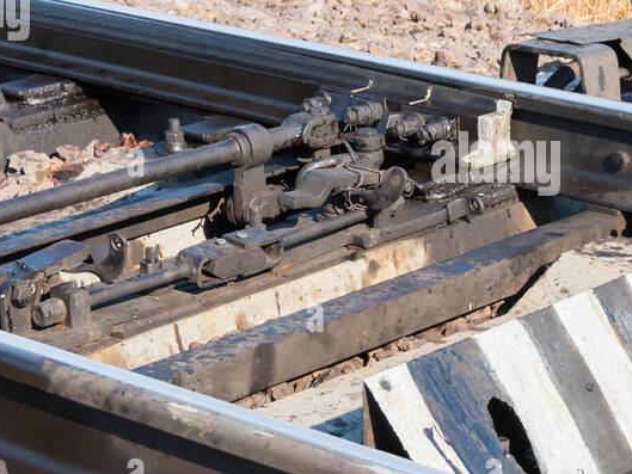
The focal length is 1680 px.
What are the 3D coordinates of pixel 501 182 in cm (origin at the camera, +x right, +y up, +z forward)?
(53, 16, 485)

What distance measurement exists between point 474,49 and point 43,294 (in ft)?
11.7

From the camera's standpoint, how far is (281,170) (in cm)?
487

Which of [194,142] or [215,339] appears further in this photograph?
[194,142]

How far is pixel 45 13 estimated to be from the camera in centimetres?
623

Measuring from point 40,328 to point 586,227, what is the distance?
5.02 feet

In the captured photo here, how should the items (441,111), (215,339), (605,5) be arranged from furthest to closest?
(605,5) → (441,111) → (215,339)

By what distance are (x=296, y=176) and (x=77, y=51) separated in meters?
1.50

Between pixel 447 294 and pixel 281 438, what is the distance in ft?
4.73

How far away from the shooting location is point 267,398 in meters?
4.11

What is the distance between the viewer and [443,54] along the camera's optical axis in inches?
276

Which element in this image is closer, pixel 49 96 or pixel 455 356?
pixel 455 356

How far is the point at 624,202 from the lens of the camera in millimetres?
4637

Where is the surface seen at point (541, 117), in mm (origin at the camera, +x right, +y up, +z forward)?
(654, 347, 4845)

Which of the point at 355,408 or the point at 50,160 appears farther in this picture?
the point at 50,160

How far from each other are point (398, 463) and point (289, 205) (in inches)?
71.6

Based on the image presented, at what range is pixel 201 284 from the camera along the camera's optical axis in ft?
14.0

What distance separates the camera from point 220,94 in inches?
219

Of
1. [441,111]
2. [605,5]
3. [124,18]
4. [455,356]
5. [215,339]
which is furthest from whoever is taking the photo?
[605,5]

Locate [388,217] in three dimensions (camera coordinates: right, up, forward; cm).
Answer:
(20, 5, 462)

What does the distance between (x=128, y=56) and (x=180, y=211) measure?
118 cm

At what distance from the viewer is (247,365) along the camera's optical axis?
3785 millimetres

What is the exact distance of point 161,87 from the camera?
18.8 ft
